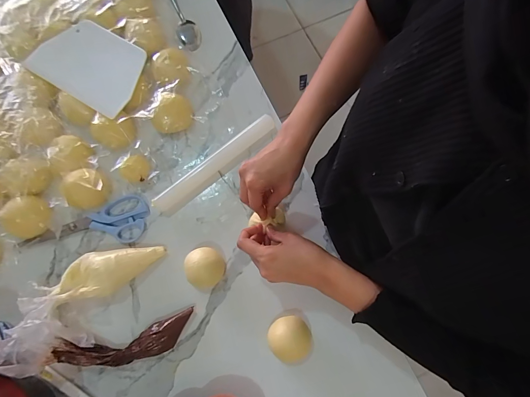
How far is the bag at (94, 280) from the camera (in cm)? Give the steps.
Edge pixels: (38, 299), (165, 249)
Real size across the line of sight ≈ 18.8 cm
Apparent size = sqrt((165 - 38)^2 + (299 - 249)^2) = 136 px
Focal length ≈ 320 px
Distance = focal length * real size / apparent size = 320 * 18.8 / 136 = 44.2 cm
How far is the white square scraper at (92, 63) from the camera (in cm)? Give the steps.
Edge pixels: (42, 43), (131, 97)
Real size across the line of sight ≈ 17.1 cm
Apparent size = sqrt((131 - 42)^2 + (97 - 43)^2) = 104 px
Distance = focal length * real size / apparent size = 320 * 17.1 / 104 = 52.6 cm
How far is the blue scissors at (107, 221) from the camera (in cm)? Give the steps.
Edge pixels: (22, 245), (136, 194)
Real size across the line of sight ≈ 19.0 cm
Apparent size = sqrt((136 - 22)^2 + (245 - 194)^2) = 125 px
Distance = focal length * real size / apparent size = 320 * 19.0 / 125 = 48.6 cm
